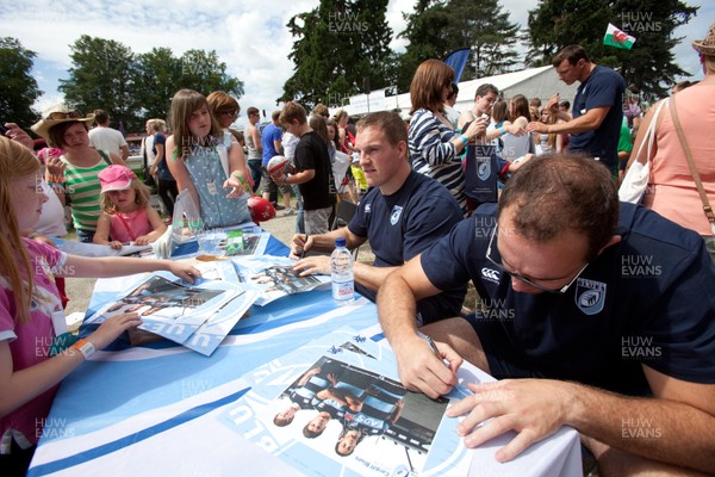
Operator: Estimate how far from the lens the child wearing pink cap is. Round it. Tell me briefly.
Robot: Looks like 7 ft.
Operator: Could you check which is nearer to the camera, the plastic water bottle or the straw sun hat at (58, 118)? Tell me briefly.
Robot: It looks like the plastic water bottle is nearer.
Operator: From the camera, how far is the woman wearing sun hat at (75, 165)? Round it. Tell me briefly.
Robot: Approximately 7 ft.
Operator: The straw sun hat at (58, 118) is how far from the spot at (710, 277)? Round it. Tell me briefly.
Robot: approx 9 ft
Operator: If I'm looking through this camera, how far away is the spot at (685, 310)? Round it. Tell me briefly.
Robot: Estimated at 3 ft.
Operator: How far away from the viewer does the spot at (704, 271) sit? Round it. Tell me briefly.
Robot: I'd say 3 ft.
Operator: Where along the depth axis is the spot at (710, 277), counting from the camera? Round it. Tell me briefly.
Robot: I'd say 3 ft.
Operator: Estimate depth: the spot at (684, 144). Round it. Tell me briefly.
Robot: Around 5 ft.
